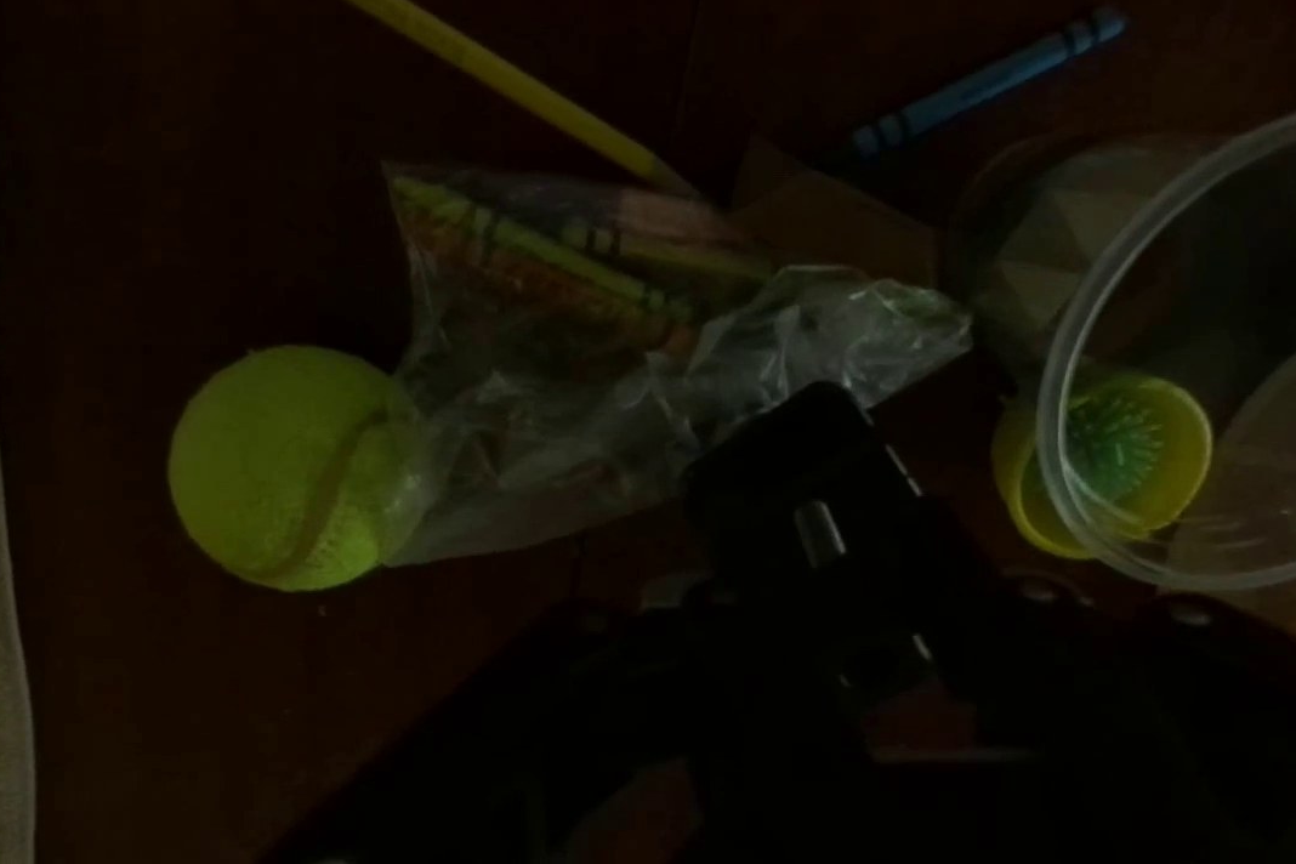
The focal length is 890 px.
From this photo, how wide is the yellow-green ball?
Answer: 2.2 inches
what is distance of the yellow cup to the camera
Answer: 10.1 inches
What distance separates the black clamp at (x=817, y=481) from the pencil at (x=495, y=80)?
Answer: 5.2 inches
